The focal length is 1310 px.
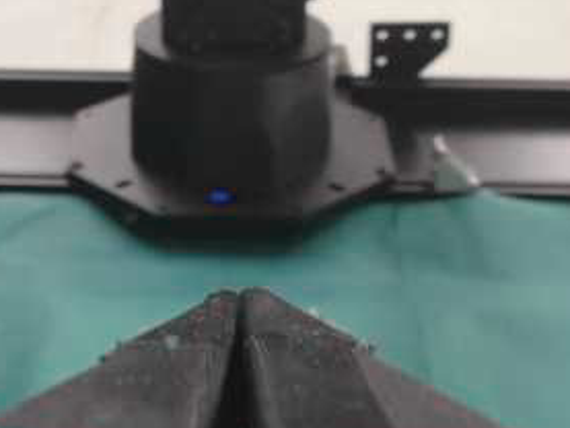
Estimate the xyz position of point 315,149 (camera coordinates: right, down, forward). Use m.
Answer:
(0.019, -0.040, 0.816)

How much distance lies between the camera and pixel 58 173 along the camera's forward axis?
2.710ft

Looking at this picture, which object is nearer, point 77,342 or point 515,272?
point 77,342

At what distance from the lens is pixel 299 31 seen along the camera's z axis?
0.800 metres

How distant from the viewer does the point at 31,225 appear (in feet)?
2.555

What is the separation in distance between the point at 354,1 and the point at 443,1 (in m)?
0.224

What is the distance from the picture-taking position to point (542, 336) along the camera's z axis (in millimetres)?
695

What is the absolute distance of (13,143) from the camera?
89.3cm

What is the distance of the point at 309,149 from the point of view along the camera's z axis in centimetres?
81.1

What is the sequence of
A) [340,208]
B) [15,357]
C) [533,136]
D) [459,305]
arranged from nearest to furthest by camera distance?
1. [15,357]
2. [459,305]
3. [340,208]
4. [533,136]

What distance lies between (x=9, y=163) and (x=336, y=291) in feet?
0.861

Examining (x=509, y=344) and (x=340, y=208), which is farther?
(x=340, y=208)

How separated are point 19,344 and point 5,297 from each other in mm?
48

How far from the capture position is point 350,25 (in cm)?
316.7

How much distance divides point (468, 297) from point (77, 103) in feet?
1.185

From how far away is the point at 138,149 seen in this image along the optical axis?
81.6 centimetres

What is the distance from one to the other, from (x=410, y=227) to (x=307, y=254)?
7.4 cm

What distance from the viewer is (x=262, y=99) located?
777 millimetres

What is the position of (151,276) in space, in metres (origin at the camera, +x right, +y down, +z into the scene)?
(-0.075, 0.035, 0.733)

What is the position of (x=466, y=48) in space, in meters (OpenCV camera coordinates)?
(0.415, -0.380, 3.057)

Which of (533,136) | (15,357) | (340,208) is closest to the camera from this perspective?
(15,357)

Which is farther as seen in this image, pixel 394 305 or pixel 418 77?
pixel 418 77

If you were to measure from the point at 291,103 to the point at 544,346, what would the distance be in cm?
21.3
